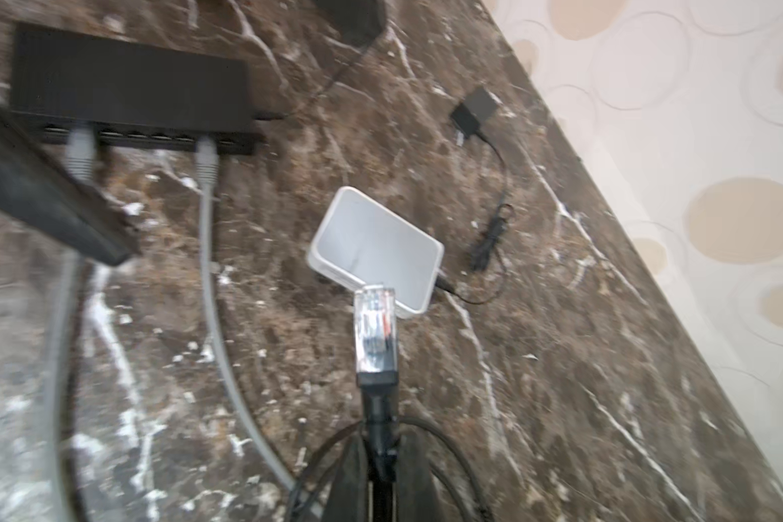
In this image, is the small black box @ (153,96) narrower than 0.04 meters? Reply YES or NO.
NO

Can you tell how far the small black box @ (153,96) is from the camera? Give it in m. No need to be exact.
0.24

